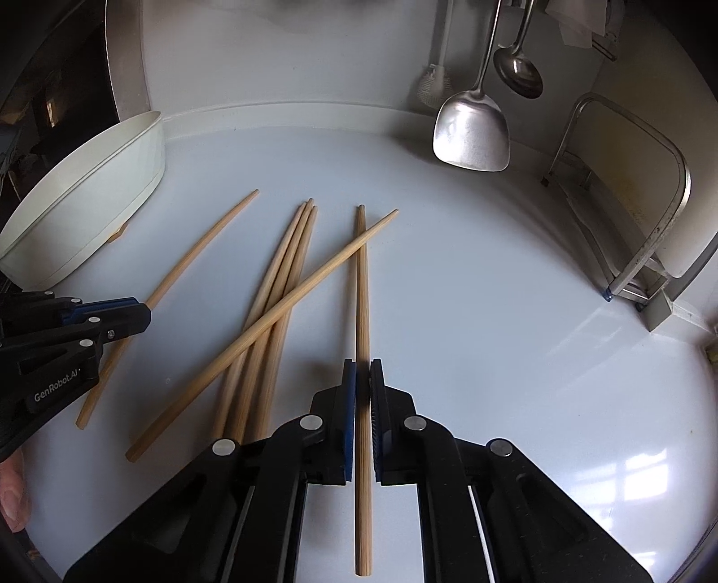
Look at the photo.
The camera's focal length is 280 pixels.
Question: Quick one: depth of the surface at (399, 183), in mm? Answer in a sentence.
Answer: From the lens, the surface at (399, 183) is about 249 mm away.

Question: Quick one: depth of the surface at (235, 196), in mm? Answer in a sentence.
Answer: From the lens, the surface at (235, 196) is about 223 mm away.

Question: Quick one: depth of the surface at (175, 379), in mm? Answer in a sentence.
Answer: From the lens, the surface at (175, 379) is about 125 mm away.

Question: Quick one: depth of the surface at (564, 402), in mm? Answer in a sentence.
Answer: From the lens, the surface at (564, 402) is about 133 mm away.

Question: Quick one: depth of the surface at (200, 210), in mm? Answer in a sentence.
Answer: From the lens, the surface at (200, 210) is about 209 mm away.

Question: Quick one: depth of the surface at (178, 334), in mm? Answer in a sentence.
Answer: From the lens, the surface at (178, 334) is about 141 mm away.

